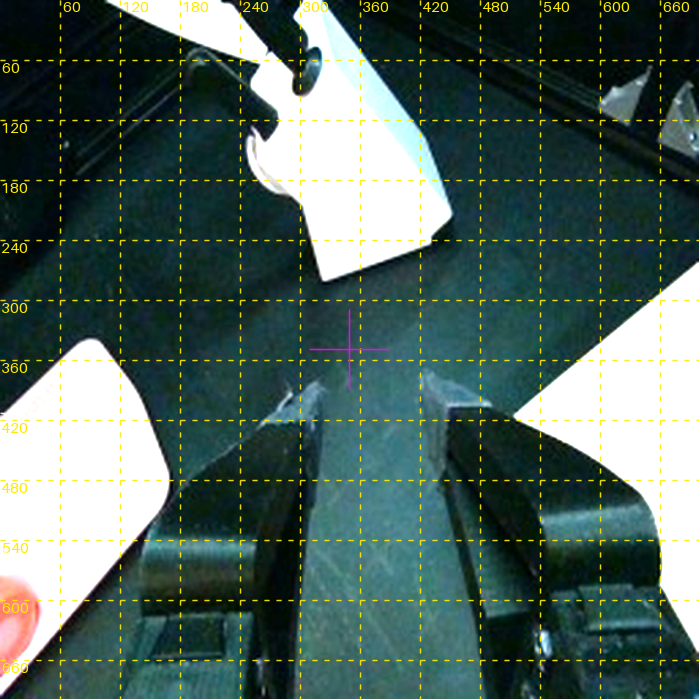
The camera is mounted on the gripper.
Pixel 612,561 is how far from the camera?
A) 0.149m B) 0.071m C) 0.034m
B) 0.071m
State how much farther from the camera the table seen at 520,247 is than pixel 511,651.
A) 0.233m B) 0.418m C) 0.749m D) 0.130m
A) 0.233m
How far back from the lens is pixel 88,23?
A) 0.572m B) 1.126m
A) 0.572m
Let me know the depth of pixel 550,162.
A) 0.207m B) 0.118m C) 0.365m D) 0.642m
C) 0.365m
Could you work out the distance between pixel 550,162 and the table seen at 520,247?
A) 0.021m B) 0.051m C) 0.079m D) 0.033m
C) 0.079m
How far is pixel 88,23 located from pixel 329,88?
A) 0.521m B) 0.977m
A) 0.521m
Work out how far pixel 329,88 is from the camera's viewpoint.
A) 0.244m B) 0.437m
A) 0.244m
